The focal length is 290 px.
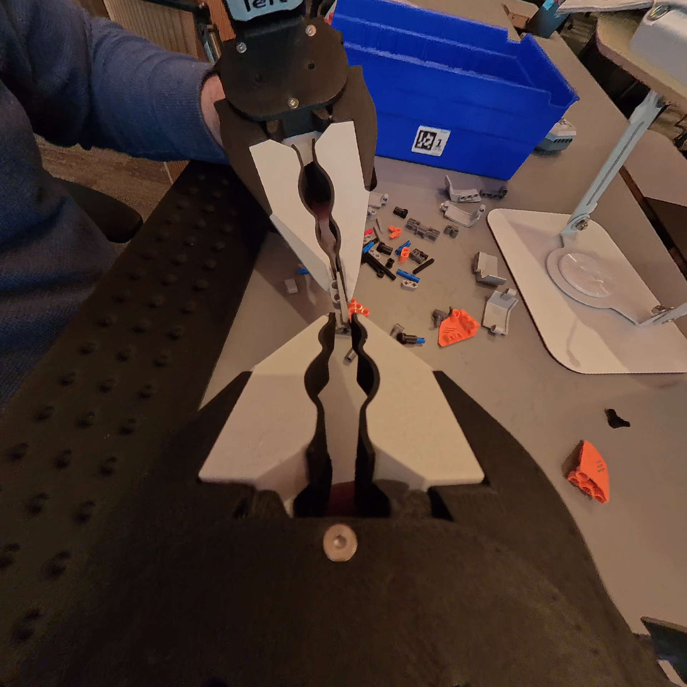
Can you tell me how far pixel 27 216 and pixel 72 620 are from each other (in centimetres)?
26.5

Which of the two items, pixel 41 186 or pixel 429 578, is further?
pixel 41 186

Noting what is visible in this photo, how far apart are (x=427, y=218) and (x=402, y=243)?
0.193ft

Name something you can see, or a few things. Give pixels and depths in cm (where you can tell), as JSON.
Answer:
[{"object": "beam", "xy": [336, 297], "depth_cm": 17.0}, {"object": "blue bin", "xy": [446, 85], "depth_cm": 31.2}, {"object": "small orange connector", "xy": [357, 307]}]

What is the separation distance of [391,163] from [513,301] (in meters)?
0.251

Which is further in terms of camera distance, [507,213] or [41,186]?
[507,213]

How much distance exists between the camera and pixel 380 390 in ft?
0.285

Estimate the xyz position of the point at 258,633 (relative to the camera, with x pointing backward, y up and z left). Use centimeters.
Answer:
(-4.0, -4.0, 1.2)

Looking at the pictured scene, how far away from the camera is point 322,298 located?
0.854 feet

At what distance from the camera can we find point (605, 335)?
284 mm

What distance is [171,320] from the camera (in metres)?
0.205

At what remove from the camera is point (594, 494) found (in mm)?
201

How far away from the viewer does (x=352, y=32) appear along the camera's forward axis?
42.3cm

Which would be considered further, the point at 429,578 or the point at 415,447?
the point at 415,447

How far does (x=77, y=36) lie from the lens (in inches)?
9.57

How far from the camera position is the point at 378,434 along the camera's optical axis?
73 millimetres

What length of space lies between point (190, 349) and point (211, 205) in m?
0.151

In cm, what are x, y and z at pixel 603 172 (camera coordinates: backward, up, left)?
(-28.6, 17.0, -25.8)
